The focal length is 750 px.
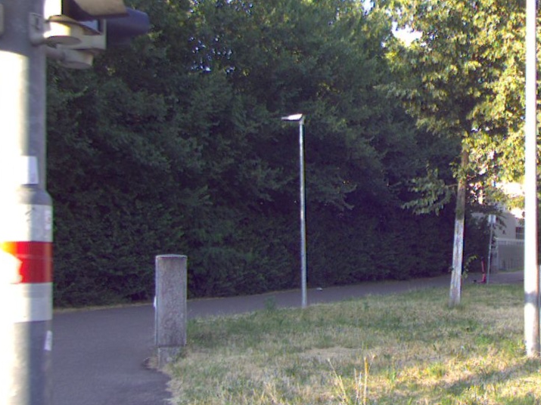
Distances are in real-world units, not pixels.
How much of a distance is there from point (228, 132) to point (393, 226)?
13390 mm

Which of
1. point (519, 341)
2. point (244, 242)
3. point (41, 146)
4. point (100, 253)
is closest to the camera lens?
point (519, 341)

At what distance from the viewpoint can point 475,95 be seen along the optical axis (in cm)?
1648

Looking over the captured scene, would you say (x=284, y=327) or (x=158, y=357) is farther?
(x=284, y=327)

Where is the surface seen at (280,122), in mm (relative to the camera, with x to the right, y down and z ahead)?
(333, -2247, 22478)

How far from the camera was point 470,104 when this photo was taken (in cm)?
1664

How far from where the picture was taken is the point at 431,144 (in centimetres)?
3264

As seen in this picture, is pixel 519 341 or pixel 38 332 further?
pixel 38 332

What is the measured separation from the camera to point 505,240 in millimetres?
73877

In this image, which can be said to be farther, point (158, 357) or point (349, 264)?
point (349, 264)

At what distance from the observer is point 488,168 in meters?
16.9

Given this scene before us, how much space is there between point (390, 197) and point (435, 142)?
4.09 metres

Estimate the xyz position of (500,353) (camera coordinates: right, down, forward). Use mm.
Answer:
(3032, 1902, 9532)

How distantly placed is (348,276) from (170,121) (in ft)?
42.2

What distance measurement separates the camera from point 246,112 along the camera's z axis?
23.7 metres

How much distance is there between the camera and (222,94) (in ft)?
69.1

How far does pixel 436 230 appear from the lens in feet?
129

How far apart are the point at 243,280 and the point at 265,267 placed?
136cm

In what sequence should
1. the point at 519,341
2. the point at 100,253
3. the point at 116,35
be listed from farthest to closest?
1. the point at 100,253
2. the point at 519,341
3. the point at 116,35

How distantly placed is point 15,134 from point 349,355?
1081 cm

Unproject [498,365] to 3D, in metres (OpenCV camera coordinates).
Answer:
(2.69, 1.85, 8.54)

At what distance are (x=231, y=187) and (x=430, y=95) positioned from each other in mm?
8806

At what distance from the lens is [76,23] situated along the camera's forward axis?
2.97m
